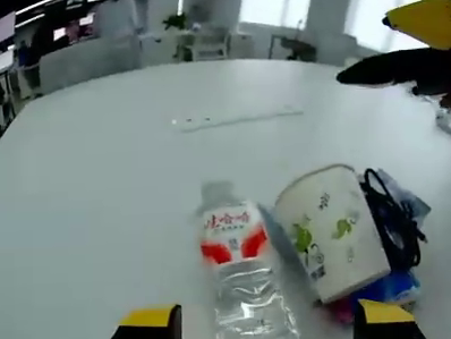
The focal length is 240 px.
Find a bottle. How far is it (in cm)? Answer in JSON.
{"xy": [256, 336], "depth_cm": 12.0}
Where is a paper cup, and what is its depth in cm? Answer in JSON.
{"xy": [322, 209], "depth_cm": 14.9}
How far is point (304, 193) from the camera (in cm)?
15.9
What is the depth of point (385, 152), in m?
0.410
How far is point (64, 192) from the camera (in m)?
0.232
